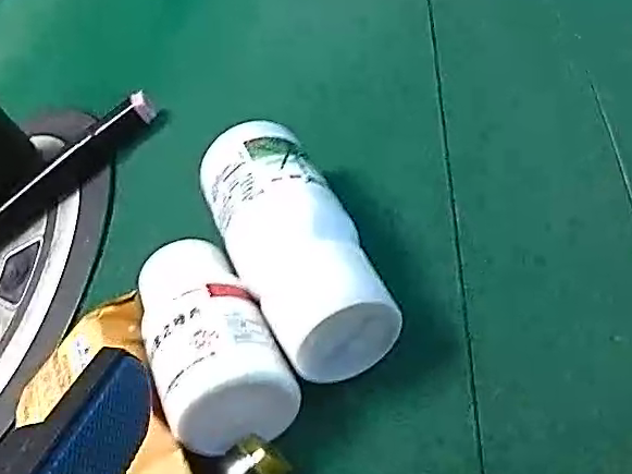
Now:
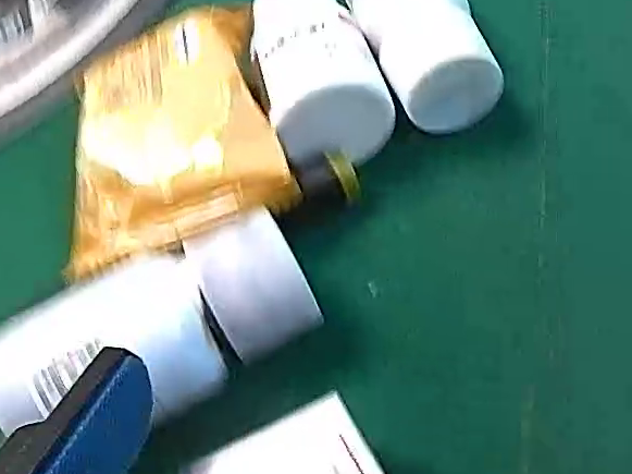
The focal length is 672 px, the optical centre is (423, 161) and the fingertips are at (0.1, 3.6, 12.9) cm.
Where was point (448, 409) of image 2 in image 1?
out of view
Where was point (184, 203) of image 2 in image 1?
out of view
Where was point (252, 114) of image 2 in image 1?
[154, 430]
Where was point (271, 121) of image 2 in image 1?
[172, 432]
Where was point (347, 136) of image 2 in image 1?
[253, 421]
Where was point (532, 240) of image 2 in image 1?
[474, 458]
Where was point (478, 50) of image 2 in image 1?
[363, 288]
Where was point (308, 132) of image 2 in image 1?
[209, 435]
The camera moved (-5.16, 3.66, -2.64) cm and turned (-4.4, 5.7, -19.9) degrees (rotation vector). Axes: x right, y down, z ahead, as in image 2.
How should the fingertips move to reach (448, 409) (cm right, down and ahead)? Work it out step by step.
Same point in image 1: out of view, so can't triangulate
Depth by eye ≈ 14.2 cm
Right of the camera ≈ 0.6 cm
Down from the camera ≈ 5.5 cm
Offset = (right, down, depth) - fingertips = (0.6, 5.5, 14.2) - (0.1, 3.6, 12.9) = (0.5, 1.9, 1.3) cm
Would closing now pinch that exact spot? no
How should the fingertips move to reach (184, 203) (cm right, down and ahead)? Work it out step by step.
Same point in image 1: out of view, so can't triangulate
Depth by eye ≈ 15.2 cm
Right of the camera ≈ -5.7 cm
Down from the camera ≈ 1.0 cm
Offset = (right, down, depth) - fingertips = (-5.7, 1.0, 15.2) - (0.1, 3.6, 12.9) = (-5.8, -2.6, 2.3) cm
Would closing now pinch that exact spot? no
